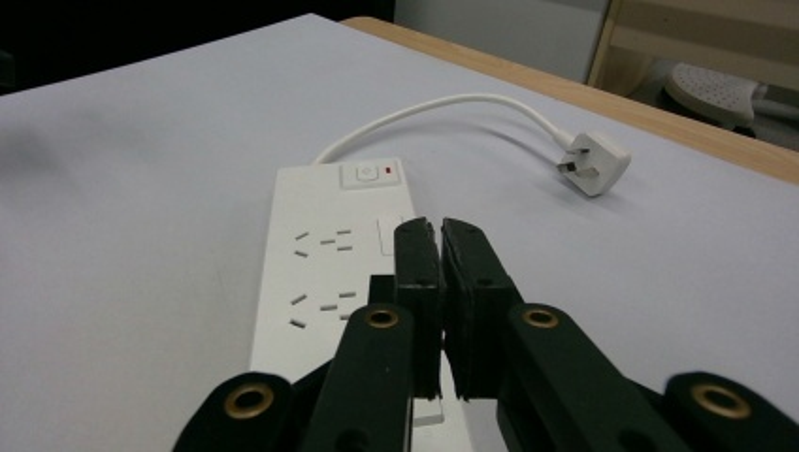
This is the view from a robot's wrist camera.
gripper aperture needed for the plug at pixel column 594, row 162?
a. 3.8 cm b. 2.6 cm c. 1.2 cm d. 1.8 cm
a. 3.8 cm
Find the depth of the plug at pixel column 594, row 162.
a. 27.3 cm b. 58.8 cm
a. 27.3 cm
